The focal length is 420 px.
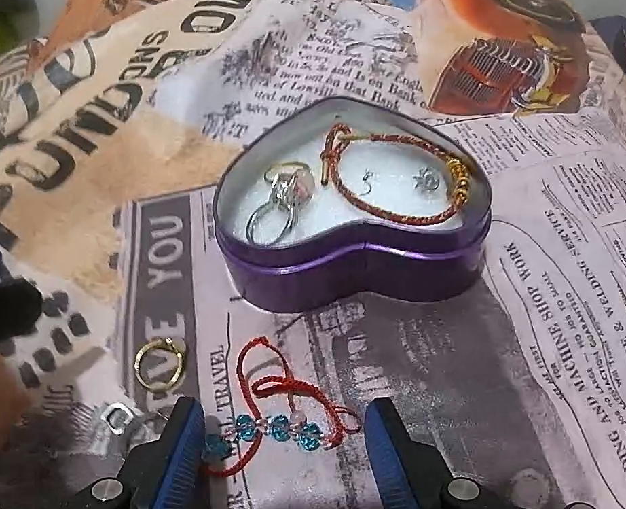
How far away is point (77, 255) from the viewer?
164 millimetres

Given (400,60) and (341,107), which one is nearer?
(341,107)

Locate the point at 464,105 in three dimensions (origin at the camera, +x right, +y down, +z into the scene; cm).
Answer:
(9.4, -9.3, 23.6)

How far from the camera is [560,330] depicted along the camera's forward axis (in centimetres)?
13.3

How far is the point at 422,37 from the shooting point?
260 mm

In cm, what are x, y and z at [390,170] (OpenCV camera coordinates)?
(3.2, -3.5, 17.0)

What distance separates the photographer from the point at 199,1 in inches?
11.12

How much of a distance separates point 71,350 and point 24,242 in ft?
0.21

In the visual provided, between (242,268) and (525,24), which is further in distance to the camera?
(525,24)

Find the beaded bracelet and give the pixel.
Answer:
(286,425)

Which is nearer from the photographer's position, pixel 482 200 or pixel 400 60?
pixel 482 200

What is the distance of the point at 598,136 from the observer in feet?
0.68

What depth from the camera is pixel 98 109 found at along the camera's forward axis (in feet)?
0.68

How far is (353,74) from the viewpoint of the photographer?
23.4 cm

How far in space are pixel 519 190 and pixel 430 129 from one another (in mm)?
54

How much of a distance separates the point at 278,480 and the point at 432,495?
5.1 cm

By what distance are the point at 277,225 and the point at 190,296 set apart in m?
0.04

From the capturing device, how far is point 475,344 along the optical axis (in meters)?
0.13
